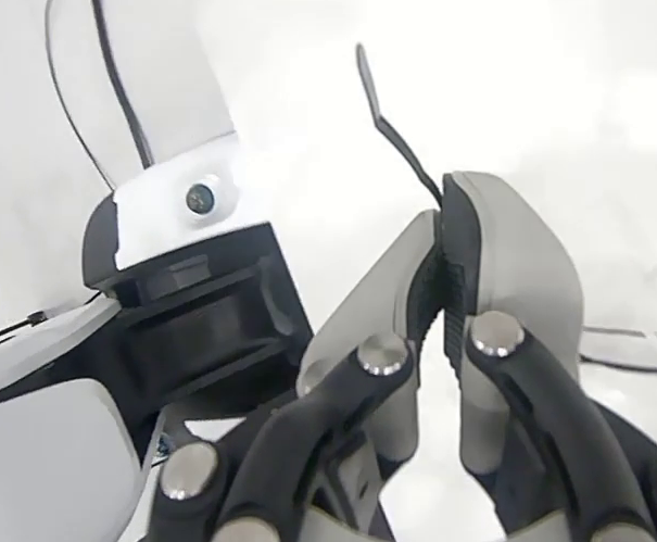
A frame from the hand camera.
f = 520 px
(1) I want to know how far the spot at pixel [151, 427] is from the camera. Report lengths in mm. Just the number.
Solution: 891
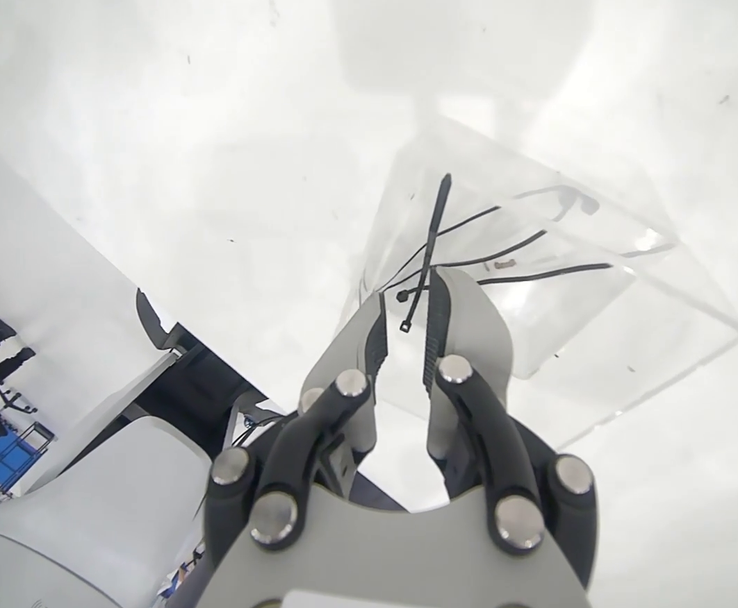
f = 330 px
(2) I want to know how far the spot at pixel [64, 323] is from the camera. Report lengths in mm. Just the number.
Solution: 2164
